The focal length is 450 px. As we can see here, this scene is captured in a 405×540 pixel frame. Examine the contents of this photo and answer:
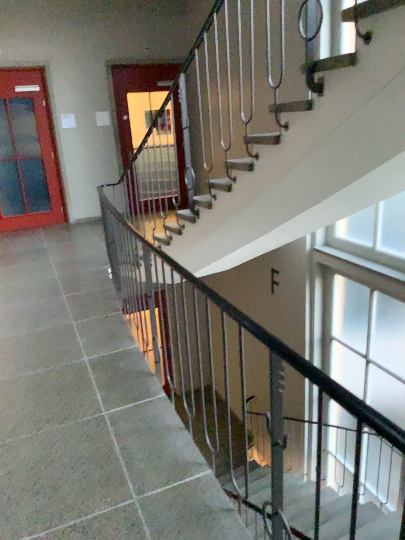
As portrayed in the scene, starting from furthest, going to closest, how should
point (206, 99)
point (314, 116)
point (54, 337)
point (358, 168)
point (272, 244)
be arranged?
1. point (272, 244)
2. point (54, 337)
3. point (206, 99)
4. point (358, 168)
5. point (314, 116)

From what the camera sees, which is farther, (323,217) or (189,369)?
(323,217)

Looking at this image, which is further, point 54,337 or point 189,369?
point 54,337

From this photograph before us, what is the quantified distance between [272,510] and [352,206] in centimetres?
215

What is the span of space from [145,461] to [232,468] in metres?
0.52

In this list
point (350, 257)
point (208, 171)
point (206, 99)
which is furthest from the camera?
point (350, 257)

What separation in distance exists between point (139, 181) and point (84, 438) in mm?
2560

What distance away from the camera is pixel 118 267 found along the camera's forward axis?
3.79m

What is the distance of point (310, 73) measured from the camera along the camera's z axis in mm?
2021

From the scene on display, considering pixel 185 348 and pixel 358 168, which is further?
pixel 358 168

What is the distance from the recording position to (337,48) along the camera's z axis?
73.4 inches

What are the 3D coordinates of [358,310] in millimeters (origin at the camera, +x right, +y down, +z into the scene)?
(1717, 503, 4898)

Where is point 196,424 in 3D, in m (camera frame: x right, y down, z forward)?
(-0.03, 0.78, 2.19)

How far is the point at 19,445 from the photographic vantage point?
7.63 ft

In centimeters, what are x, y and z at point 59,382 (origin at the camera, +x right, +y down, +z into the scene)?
(-92, 76, 288)

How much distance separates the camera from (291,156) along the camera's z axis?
7.73 ft

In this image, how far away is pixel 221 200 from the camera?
315 cm

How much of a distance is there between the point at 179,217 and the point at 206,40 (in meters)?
1.41

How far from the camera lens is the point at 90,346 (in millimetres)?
3342

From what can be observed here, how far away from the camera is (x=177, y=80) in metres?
3.34

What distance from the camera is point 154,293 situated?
2.51 metres

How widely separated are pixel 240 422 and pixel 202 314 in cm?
49

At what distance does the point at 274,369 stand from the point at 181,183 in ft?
8.00
